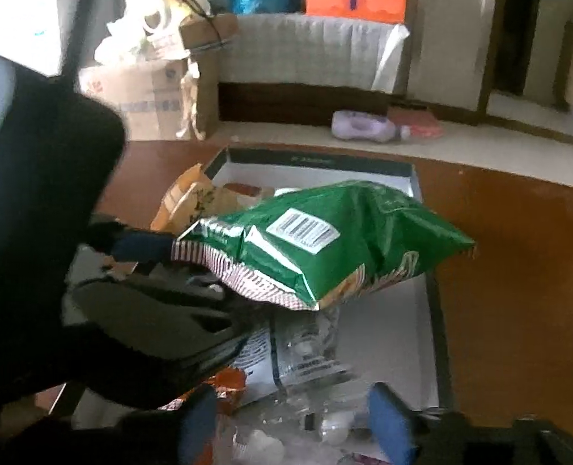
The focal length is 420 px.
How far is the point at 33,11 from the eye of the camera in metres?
1.42

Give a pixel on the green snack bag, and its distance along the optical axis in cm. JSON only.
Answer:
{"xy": [331, 243], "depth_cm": 18.7}

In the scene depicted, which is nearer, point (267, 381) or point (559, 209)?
point (267, 381)

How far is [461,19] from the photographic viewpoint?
5.869ft

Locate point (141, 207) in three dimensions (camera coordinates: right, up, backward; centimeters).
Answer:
(-13.2, 2.6, -37.5)

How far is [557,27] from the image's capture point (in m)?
2.63

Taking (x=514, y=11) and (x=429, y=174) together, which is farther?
(x=514, y=11)

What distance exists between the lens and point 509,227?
35.8cm

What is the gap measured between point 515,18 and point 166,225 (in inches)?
139.02

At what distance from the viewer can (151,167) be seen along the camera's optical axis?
1.456 ft

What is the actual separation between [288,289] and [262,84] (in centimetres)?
171.4

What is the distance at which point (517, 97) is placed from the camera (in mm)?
2814

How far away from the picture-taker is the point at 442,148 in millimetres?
1710

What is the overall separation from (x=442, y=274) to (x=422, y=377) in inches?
4.25

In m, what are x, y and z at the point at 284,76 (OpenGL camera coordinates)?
(-0.009, 0.669, -1.729)

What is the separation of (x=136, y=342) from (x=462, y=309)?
0.737ft

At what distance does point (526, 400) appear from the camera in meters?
0.20

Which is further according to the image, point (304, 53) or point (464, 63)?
point (464, 63)
